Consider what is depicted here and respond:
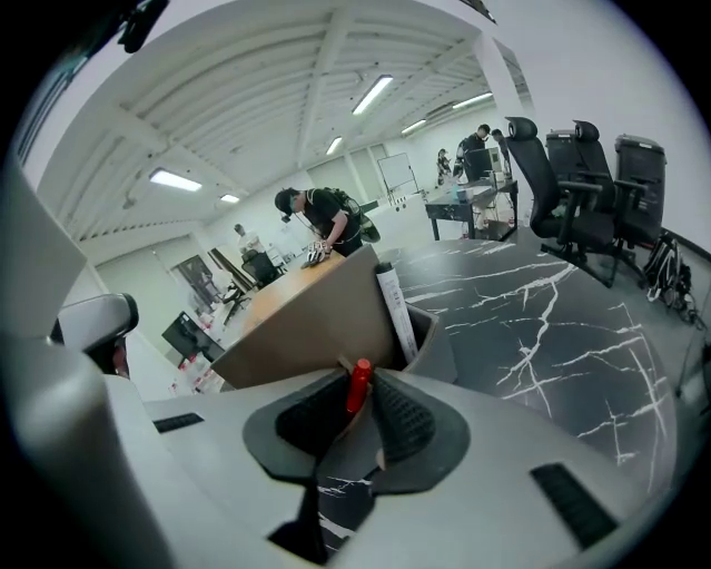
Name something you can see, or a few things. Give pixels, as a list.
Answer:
- red pen (358, 384)
- white pen (397, 315)

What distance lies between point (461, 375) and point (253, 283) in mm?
6085

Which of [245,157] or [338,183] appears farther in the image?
[338,183]

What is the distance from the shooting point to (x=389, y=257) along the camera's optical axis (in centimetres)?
49.8

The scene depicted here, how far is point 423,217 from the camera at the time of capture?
3.942 meters

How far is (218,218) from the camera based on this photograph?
14.340 ft

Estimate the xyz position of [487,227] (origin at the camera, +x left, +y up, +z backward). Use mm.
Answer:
(-1610, 698, -1677)

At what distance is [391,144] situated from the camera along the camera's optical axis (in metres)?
4.991

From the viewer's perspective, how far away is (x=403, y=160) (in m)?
4.540

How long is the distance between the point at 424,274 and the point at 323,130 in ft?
15.308

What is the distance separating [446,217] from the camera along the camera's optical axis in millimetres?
1362

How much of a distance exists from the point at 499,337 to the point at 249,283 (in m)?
6.097

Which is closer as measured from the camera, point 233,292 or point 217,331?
point 217,331

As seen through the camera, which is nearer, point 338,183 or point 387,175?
point 387,175

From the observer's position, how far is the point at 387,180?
15.292ft

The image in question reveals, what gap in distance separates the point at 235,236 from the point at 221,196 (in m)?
1.902

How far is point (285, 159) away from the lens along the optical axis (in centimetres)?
391.8

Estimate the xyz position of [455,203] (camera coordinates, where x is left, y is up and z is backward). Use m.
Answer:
(-0.836, 0.686, -1.208)
